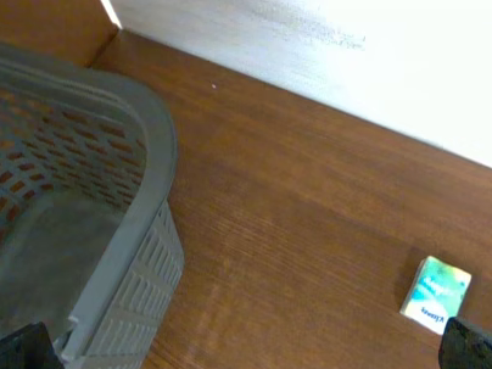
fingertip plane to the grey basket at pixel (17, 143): 34.4 cm
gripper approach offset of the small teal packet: 30.2 cm
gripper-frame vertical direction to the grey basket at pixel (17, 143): down
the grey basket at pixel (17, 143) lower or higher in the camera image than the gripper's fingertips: higher
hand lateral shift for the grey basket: 25.5 cm to the left
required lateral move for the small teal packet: right
